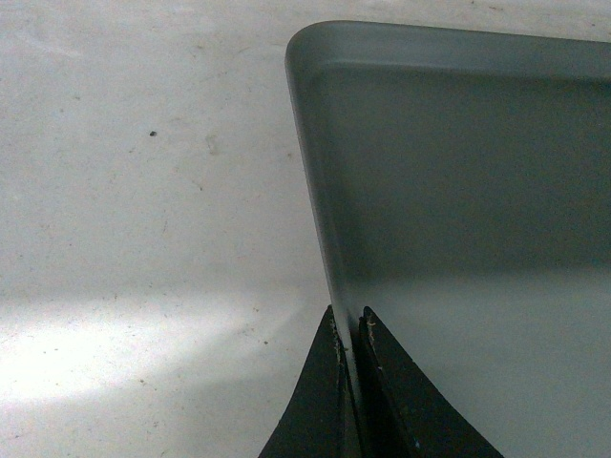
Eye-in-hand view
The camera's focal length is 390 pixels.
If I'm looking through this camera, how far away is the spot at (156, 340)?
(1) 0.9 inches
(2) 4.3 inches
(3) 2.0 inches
2
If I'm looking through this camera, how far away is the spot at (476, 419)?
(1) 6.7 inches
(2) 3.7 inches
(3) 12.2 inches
2
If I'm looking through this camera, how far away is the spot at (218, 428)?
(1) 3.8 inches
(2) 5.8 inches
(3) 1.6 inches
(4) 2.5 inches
1
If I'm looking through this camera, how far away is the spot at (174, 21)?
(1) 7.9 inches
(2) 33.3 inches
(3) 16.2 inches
1
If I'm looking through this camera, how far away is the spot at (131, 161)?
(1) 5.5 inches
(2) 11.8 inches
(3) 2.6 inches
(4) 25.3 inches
1
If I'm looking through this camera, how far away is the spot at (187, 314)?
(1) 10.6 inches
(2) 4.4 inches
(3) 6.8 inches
2
